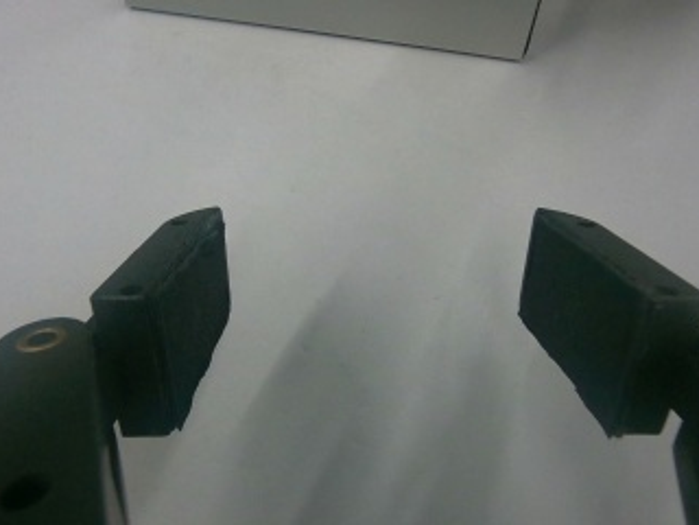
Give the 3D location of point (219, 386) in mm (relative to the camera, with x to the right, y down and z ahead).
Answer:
(-32, 31, 118)

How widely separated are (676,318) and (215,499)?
0.097m

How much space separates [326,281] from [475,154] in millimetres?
62

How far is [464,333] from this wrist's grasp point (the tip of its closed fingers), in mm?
36

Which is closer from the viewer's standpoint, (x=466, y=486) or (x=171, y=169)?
(x=466, y=486)

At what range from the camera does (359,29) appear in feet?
0.581

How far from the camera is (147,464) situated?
0.361 feet

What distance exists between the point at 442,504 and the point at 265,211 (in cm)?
9.1

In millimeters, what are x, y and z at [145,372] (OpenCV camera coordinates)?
(-32, 17, 73)

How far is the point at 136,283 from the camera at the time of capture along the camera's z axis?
0.073m

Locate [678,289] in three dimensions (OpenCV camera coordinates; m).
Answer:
(0.048, 0.004, 0.069)

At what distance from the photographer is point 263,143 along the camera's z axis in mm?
155

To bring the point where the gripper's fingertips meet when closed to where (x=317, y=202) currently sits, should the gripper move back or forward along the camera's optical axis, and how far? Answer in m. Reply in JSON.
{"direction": "forward", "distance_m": 0.035}

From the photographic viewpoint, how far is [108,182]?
0.151 metres

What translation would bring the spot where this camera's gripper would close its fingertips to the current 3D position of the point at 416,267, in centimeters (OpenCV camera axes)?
(1.4, 0.6, 2.3)

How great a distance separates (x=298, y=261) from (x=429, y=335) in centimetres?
4.1

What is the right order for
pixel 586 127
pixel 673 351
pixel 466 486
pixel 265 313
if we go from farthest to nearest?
pixel 586 127 → pixel 265 313 → pixel 466 486 → pixel 673 351

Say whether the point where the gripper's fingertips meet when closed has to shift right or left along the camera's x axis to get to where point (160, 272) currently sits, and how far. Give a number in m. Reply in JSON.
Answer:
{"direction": "left", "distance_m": 0.034}

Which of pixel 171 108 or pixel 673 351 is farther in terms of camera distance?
pixel 171 108

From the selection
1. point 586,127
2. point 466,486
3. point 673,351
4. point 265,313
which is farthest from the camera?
point 586,127

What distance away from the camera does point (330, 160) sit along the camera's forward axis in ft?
0.492

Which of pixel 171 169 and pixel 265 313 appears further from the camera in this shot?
pixel 171 169

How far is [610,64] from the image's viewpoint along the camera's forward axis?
0.534 ft

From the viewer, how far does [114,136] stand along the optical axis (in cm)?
16.0

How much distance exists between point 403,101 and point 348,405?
0.102 meters

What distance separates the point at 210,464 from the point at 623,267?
0.312 ft

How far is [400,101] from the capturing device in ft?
0.525
